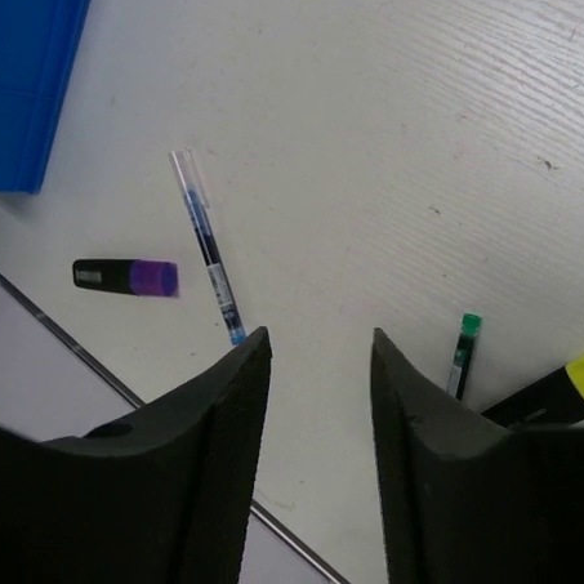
Prompt: Test item: indicate whether the green-tipped pen at (464, 346) is located left or right of the gripper.
Response: right

Prompt: 0.07 meters forward along the gripper axis — would that still leave it short of the yellow-capped highlighter at (580, 378)? True or false?
Response: false

Prompt: Looking at the image, is the blue pen at (206, 243) situated on the gripper's left or right?
Response: left

Prompt: How far do the fingertips need to slide left or right to match up with the purple-capped highlighter at (125, 277)? No need to be exact.
Response: left 0.16 meters

Prompt: Which way is the yellow-capped highlighter at (580, 378) from the gripper, left or right?
Response: right

